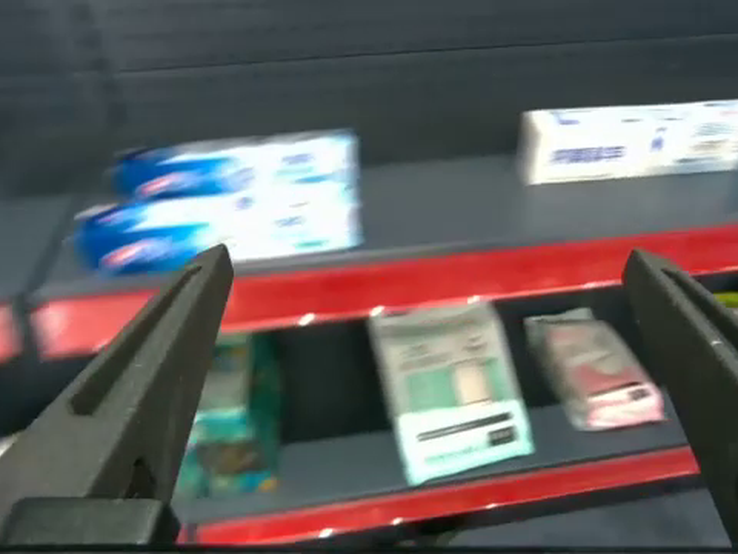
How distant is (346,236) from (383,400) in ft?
1.455

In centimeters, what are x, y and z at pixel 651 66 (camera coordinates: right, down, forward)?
(35.8, -26.7, 62.7)

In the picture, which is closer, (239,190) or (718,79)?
(239,190)

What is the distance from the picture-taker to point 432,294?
0.389 metres

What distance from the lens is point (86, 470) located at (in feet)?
0.239

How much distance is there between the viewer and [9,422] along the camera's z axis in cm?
74.4

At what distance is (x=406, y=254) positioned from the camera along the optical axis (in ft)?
1.238

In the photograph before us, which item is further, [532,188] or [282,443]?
[282,443]

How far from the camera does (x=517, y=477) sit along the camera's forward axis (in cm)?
66.4

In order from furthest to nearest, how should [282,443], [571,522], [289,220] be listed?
[571,522], [282,443], [289,220]

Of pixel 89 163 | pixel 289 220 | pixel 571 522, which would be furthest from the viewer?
pixel 571 522

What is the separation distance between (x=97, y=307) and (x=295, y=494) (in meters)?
0.411

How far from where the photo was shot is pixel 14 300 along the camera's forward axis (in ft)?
1.228

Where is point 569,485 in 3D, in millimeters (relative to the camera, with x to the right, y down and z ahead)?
(273, 284, 671)

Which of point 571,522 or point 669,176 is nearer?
point 669,176

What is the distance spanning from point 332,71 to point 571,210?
0.324 metres

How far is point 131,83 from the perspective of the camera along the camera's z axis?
0.567 meters

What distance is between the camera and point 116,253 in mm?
369

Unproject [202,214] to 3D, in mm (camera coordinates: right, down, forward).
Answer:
(-117, -44, 364)

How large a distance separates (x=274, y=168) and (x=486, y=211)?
18.4 centimetres

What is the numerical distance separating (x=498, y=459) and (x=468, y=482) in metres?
0.051

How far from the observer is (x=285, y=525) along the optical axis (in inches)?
25.88

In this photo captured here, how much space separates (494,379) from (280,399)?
31.3cm
